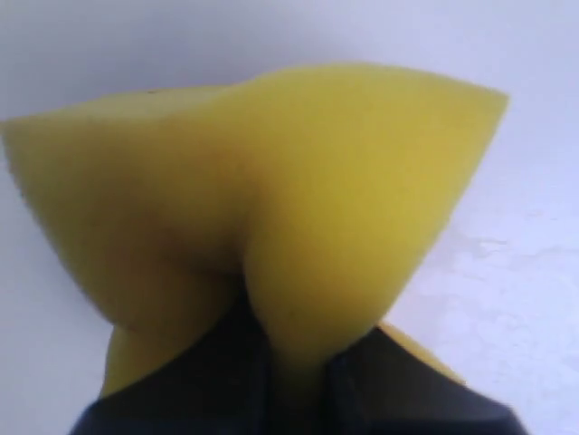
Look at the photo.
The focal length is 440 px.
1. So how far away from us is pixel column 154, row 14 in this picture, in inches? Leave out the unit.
6.9
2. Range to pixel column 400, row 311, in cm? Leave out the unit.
17.2
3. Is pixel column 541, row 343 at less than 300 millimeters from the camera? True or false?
True.
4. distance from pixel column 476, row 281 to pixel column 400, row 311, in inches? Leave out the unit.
1.2
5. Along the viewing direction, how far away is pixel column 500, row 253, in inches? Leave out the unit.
6.5
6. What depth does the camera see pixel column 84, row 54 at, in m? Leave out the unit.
0.180
